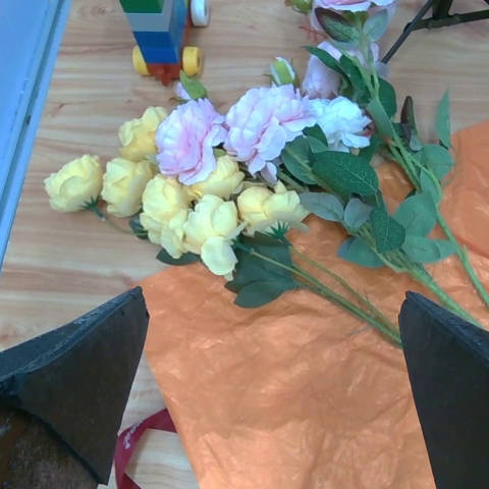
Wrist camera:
Suppose a robot drags the dark red ribbon at <159, 422> a little to the right. Relative to the image, is that away from the centre or toward the centre?
toward the centre
Would cropping away the right half of this picture keep the dark red ribbon at <159, 422> in view?
yes
